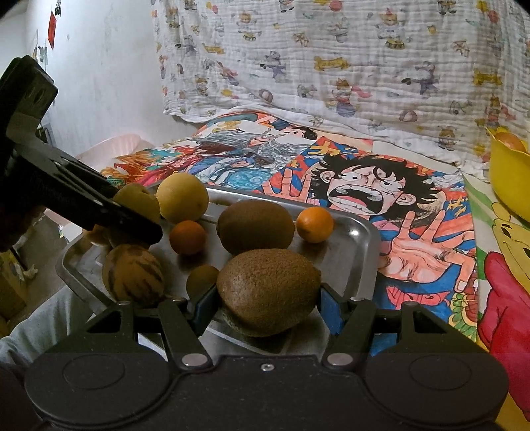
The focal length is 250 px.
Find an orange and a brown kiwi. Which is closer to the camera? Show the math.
Orange: pixel (315, 220), depth ≈ 21.5 cm
Brown kiwi: pixel (249, 225), depth ≈ 19.1 cm
Compare the depths: 19.1 < 21.5
Answer: brown kiwi
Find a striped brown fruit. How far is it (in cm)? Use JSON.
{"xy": [133, 276], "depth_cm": 15.4}
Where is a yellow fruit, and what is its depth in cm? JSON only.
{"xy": [181, 195], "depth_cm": 23.6}
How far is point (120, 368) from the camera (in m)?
0.046
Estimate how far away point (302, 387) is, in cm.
4.6
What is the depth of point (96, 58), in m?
0.800
